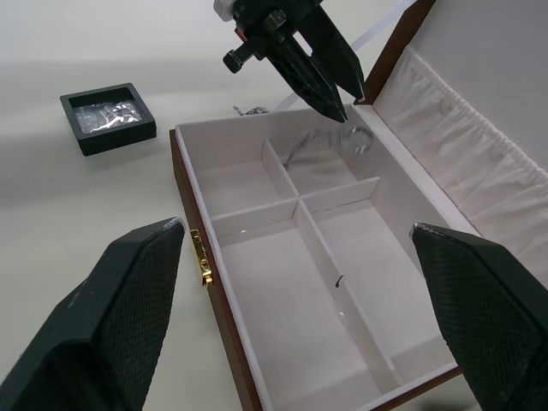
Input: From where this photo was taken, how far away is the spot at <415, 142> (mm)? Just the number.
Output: 293
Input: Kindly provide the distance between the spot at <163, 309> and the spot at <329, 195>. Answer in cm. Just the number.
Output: 21.0
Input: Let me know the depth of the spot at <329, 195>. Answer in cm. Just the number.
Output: 27.8
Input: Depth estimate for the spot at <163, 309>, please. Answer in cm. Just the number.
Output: 8.4
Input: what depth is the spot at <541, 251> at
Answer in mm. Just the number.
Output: 216
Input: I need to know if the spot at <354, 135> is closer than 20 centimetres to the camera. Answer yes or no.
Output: No
